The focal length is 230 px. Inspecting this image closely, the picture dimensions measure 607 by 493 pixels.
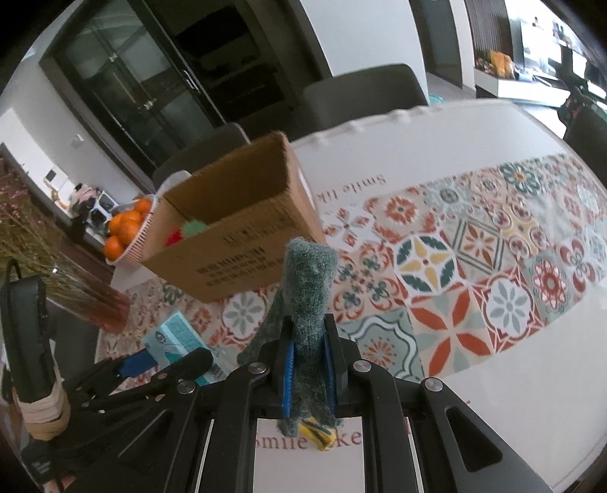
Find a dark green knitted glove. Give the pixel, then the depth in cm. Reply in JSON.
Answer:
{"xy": [309, 281], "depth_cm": 9.8}

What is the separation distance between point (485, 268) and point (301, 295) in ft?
0.921

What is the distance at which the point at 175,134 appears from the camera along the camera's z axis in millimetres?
1255

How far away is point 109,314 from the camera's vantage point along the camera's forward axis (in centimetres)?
41.5

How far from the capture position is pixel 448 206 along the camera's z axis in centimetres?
31.1

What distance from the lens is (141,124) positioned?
111.0 cm

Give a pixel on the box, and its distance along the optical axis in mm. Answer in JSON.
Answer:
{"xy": [231, 243], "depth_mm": 255}

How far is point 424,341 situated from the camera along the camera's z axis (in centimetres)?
23.7

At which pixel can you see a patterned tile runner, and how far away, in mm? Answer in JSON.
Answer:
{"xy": [474, 273], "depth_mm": 249}

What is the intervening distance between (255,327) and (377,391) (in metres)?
0.287

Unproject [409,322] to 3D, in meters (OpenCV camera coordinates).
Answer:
(0.123, 0.073, 0.255)

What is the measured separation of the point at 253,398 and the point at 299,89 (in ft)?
5.470

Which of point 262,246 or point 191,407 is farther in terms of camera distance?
point 262,246

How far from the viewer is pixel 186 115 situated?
1160mm

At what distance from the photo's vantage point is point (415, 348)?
0.236 meters

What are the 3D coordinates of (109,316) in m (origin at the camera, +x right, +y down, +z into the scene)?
(-0.492, 0.136, 0.414)

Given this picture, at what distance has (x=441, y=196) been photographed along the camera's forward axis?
325 mm

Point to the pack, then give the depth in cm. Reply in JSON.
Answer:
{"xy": [176, 341], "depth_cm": 14.3}

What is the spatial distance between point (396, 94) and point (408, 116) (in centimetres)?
12.0

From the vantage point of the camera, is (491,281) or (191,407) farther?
(491,281)

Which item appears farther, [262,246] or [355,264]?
[355,264]
